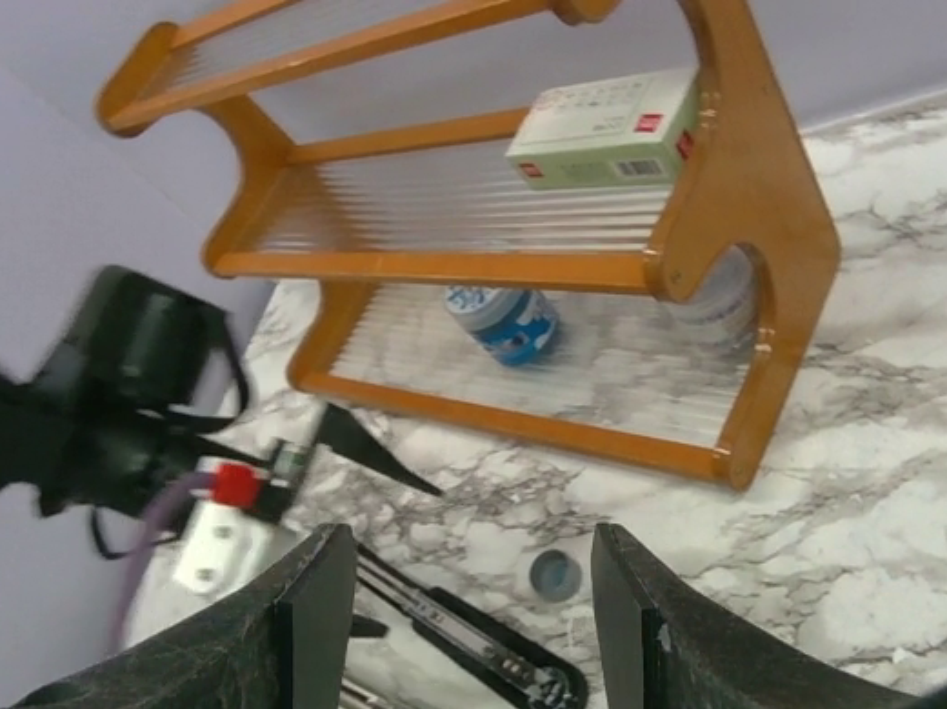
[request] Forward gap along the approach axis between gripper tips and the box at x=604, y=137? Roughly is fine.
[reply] About 313 millimetres, forward only.
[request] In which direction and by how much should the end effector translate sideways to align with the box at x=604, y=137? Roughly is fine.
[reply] That's 59 millimetres right.
